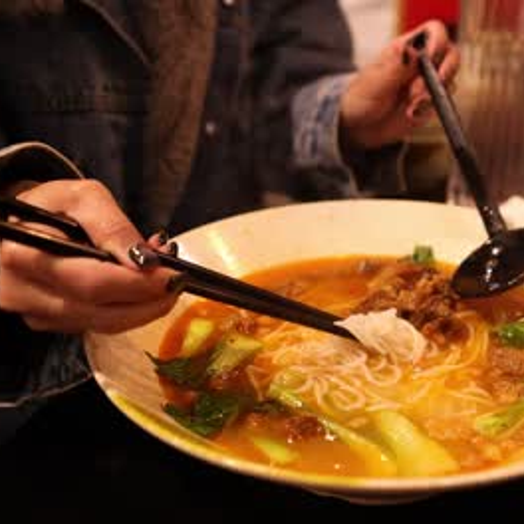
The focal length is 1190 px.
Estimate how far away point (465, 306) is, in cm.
66.9
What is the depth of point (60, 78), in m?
0.743
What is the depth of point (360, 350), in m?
0.623
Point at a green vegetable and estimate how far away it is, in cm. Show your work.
Pixel: (338, 431)
Edge pixels: (270, 384), (393, 473)
Apparent span = sqrt((393 - 270)^2 + (473 - 384)^2) = 152 px
True span: about 7.0 cm
Depth = focal length * true span / apparent span = 1190 * 7.0 / 152 = 54.8 cm
